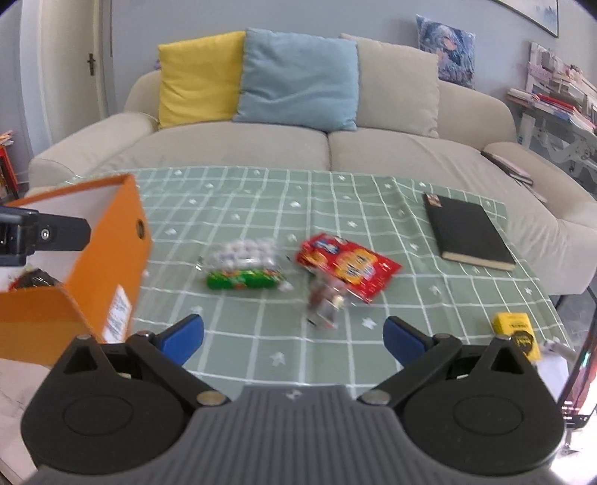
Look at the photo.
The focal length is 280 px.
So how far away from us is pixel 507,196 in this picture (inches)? 23.5 in
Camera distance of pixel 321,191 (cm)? 52.8 cm
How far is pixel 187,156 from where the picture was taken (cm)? 66.8 cm
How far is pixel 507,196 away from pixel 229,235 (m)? 0.721 m
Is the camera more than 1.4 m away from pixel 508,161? no
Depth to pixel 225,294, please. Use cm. 31.2 cm
